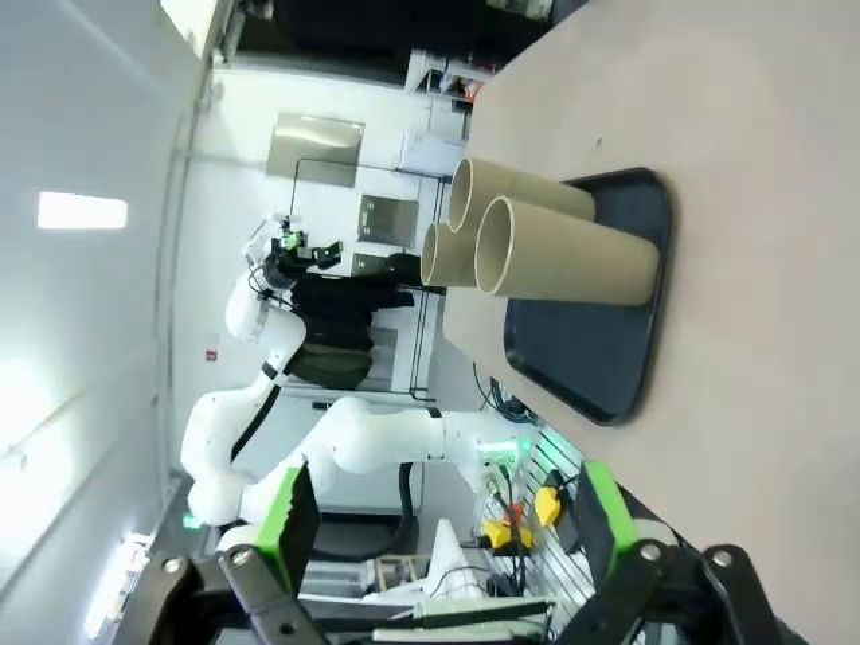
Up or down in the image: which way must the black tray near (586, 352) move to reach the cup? up
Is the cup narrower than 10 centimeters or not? yep
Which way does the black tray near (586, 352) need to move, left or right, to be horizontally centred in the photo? left
